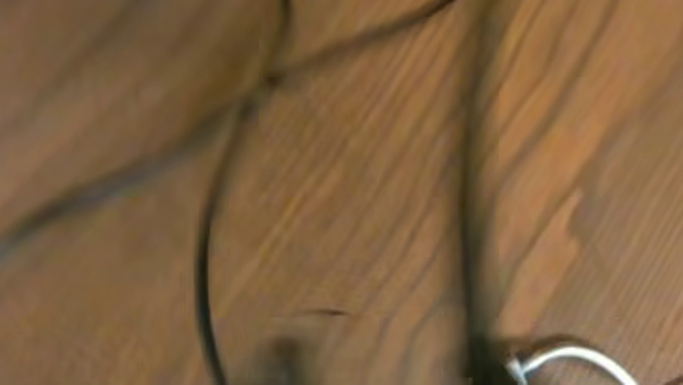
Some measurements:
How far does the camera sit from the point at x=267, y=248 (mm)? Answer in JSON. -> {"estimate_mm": 282}
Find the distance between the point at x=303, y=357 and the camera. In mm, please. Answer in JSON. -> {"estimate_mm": 275}
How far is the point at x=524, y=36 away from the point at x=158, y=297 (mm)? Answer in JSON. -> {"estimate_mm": 214}
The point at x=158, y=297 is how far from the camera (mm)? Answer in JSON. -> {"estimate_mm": 278}
